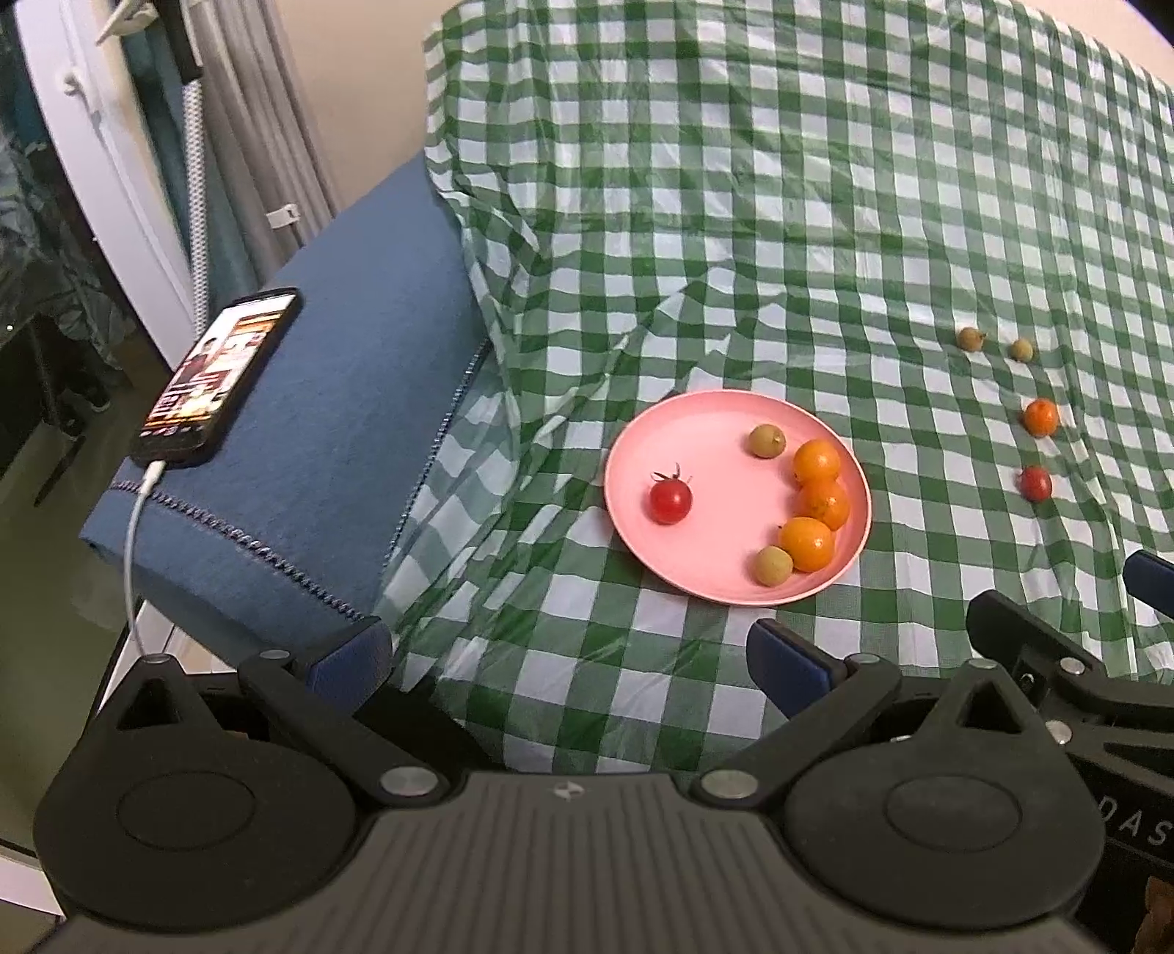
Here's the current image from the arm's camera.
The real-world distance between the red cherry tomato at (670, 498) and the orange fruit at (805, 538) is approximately 0.098 metres.
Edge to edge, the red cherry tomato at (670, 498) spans 0.031 metres.
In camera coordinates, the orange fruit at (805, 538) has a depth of 0.336 metres.
